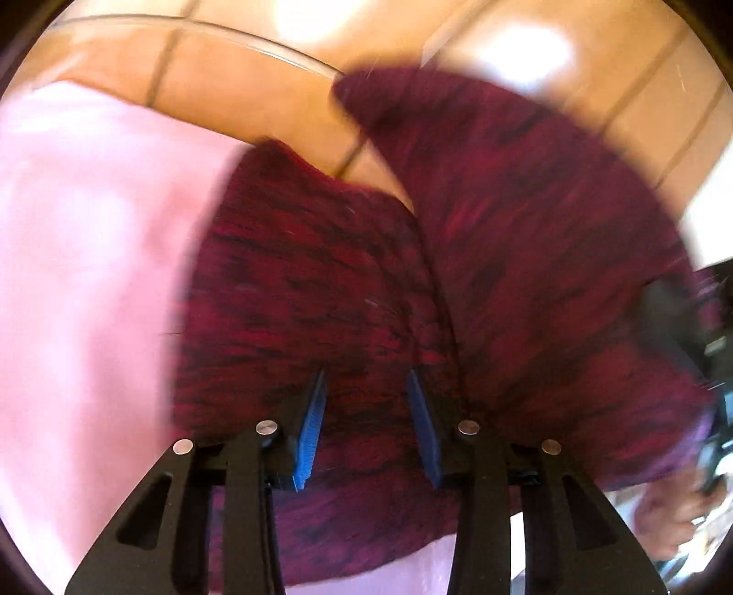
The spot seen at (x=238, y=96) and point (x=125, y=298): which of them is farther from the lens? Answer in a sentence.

The spot seen at (x=238, y=96) is the more distant one.

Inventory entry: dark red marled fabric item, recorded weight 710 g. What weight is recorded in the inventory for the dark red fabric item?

The recorded weight is 710 g.

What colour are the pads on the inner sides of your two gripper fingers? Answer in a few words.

Blue.

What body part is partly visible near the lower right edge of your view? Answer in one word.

Hand

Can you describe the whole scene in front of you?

A dark red fabric item with black streaks lies over a pink surface, and part of it is lifted up on the right. My gripper's two fingers are open in front of it. Shiny tan panels or tiles with dark lines between them fill the background at the top.

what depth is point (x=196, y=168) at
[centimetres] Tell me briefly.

24.7 cm.

